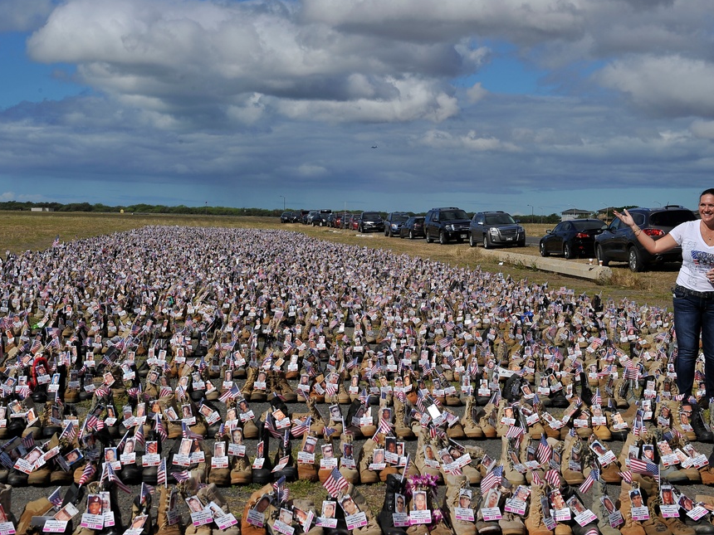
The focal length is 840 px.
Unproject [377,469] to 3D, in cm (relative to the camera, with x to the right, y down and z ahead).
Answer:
(14, 138, 573)

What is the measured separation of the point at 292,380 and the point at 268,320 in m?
3.32

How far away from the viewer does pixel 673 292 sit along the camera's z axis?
7.35 m

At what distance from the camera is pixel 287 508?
4.67 metres

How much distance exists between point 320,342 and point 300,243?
23364 mm

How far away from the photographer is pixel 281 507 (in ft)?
15.3

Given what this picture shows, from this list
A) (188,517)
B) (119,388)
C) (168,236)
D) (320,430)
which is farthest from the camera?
(168,236)

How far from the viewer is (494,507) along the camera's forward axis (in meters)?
4.91

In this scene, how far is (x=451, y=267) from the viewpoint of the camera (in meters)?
23.5

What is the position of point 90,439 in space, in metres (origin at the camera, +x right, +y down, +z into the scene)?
(-1.86, 1.20, 5.83)

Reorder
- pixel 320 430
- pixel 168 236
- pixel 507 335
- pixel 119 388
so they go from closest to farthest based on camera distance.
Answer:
pixel 320 430, pixel 119 388, pixel 507 335, pixel 168 236

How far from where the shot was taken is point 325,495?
5463mm

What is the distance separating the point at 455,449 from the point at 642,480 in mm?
1199

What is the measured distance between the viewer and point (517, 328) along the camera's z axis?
35.4 feet

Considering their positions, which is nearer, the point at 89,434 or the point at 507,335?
the point at 89,434

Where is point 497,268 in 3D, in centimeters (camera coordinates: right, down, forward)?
(420, 3, 2506)

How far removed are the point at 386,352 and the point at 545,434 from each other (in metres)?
2.65

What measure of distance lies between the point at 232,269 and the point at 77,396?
1068 cm

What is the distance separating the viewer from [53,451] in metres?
5.62

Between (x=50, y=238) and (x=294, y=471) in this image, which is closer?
(x=294, y=471)

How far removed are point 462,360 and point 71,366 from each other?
3.89m

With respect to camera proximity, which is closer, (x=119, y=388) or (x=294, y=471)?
(x=294, y=471)

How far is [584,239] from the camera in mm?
27465
